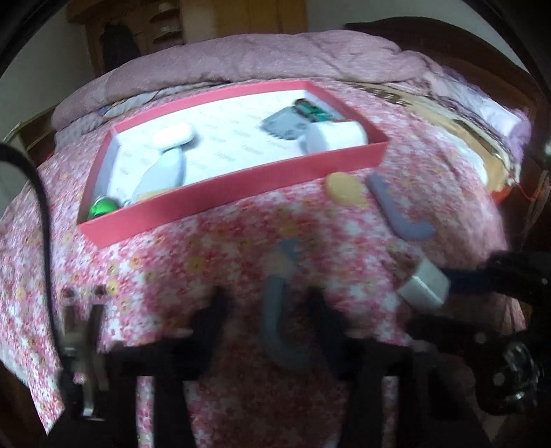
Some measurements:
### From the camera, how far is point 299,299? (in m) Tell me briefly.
The z-distance from the camera to point 299,299 is 0.12 metres.

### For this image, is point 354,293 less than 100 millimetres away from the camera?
no

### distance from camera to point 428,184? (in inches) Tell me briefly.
From the lens, point 428,184 is about 7 inches away.

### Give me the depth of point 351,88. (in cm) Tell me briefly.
From where the picture was taken, point 351,88 is about 41 centimetres away.

